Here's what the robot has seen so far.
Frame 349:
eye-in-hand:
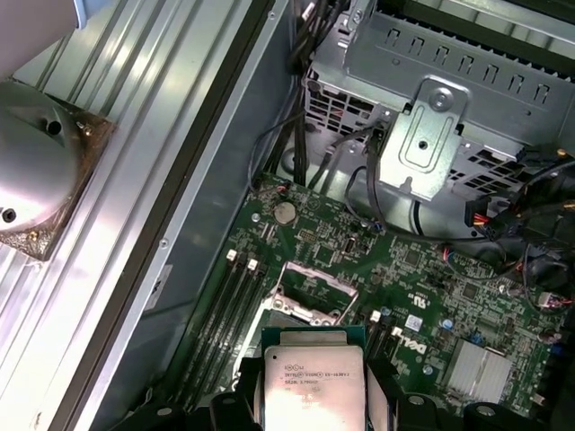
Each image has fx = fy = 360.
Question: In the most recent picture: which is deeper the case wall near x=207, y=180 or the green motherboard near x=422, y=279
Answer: the green motherboard

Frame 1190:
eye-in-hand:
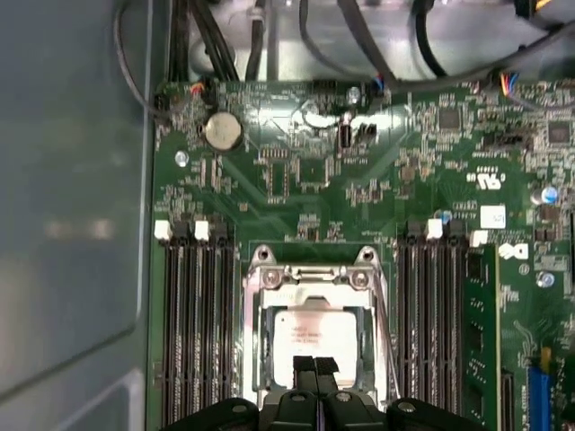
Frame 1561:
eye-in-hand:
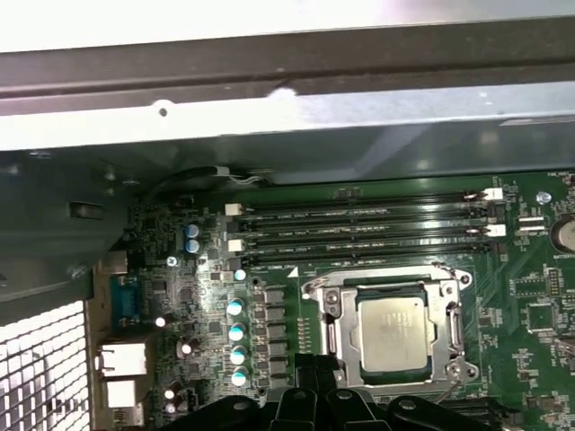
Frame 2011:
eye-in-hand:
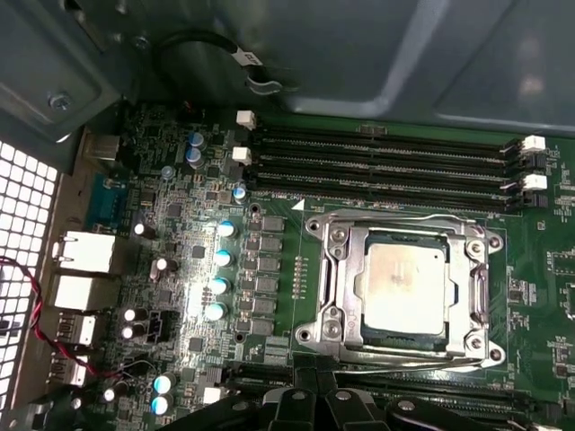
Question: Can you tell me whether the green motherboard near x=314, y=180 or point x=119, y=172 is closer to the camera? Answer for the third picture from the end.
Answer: point x=119, y=172

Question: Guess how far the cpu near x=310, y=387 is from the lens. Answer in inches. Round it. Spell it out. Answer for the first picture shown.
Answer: six inches

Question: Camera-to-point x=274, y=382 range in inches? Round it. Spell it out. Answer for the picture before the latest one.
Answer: eight inches

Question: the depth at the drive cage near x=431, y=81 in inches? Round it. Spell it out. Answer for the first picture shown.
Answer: ten inches

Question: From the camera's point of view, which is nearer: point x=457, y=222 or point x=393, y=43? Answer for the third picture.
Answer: point x=393, y=43

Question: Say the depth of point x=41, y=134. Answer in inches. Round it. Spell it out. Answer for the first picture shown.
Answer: thirteen inches

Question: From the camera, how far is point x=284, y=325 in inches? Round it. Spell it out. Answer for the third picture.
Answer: eight inches

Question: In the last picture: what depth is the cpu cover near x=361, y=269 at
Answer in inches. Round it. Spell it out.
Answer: seven inches

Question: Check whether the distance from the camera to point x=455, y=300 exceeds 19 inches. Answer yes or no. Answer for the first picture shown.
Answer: no

